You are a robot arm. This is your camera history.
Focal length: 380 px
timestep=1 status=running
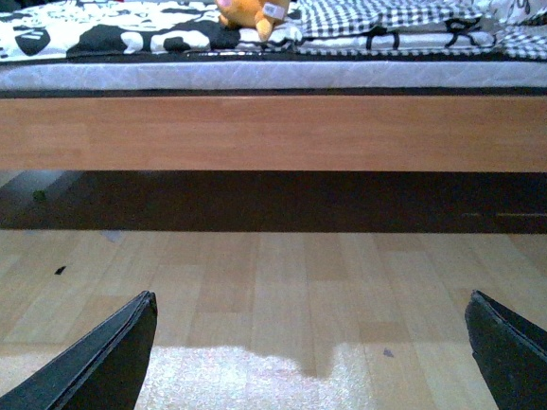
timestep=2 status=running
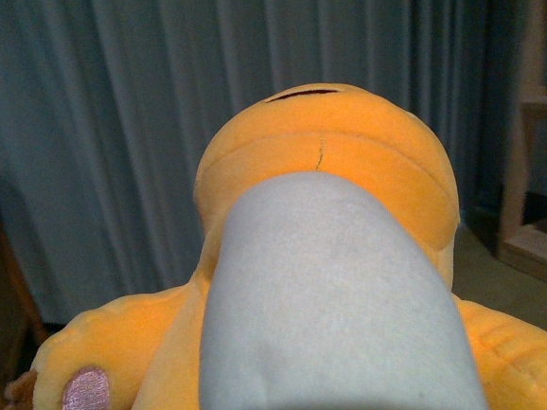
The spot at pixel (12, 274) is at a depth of 959 millimeters.
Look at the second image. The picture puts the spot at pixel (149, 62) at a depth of 888 millimeters.
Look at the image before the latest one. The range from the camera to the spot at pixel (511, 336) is 83 millimeters.
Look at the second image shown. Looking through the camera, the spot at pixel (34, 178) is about 937 millimeters away.
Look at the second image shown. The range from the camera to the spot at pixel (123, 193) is 964 millimeters.
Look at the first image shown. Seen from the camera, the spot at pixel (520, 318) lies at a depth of 86 millimeters.
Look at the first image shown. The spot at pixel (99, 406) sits 74 millimeters from the camera.
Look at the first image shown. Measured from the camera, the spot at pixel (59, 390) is 65 millimeters away.
